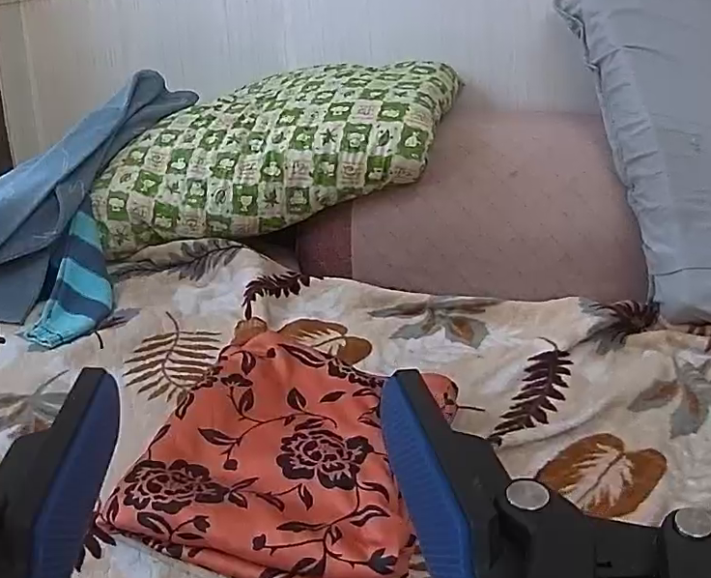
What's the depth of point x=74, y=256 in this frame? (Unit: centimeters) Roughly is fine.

Around 77 cm

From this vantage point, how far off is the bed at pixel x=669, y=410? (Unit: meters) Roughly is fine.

Around 0.57 m

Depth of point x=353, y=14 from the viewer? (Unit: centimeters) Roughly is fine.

Around 104 cm

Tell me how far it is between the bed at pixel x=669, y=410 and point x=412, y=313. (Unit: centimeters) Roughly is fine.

Around 36 cm

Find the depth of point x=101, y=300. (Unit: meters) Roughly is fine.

Around 0.76 m

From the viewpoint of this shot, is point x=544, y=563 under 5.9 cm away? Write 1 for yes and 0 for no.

0

